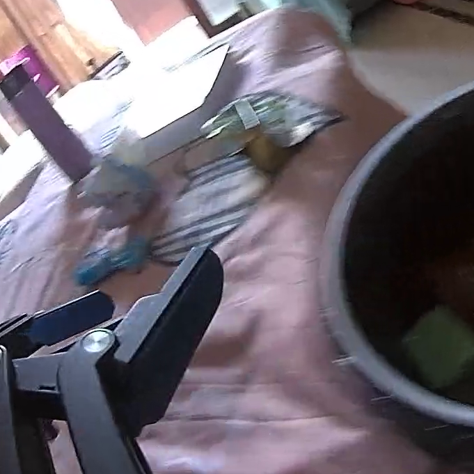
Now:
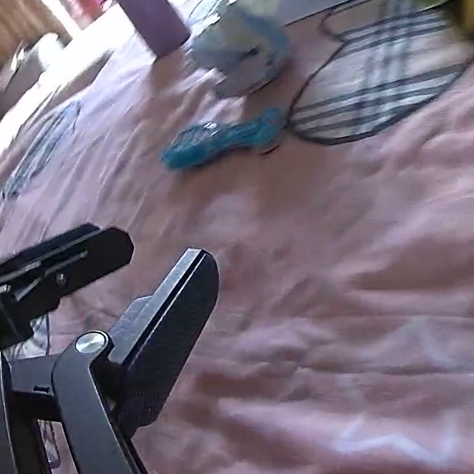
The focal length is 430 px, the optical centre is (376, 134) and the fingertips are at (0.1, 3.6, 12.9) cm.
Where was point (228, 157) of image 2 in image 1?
[114, 276]
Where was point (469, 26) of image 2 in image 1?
[263, 165]
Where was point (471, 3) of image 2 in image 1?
[259, 149]
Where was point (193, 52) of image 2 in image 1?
[85, 194]
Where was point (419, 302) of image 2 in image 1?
[209, 375]
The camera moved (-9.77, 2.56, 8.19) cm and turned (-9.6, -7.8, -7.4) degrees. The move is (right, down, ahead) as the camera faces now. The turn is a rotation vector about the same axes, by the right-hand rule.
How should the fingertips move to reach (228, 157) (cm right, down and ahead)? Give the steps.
Match in image 1: (114, 276)
Lens distortion: too large to triangulate
Depth by eye ≈ 27.6 cm
Right of the camera ≈ -9.9 cm
Down from the camera ≈ 1.6 cm
From the fingertips = (right, down, depth) - fingertips = (-9.9, 1.6, 27.6) - (0.1, 3.6, 12.9) = (-10.0, -2.0, 14.7) cm
Is that point where the fingertips would close? no
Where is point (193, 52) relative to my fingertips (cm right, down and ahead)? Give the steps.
Match in image 1: (85, 194)
Lens distortion: too large to triangulate
Depth by eye ≈ 30.0 cm
Right of the camera ≈ -13.9 cm
Down from the camera ≈ -6.2 cm
From the fingertips = (right, down, depth) - fingertips = (-13.9, -6.2, 30.0) - (0.1, 3.6, 12.9) = (-14.0, -9.8, 17.1) cm
Is that point where the fingertips would close? no
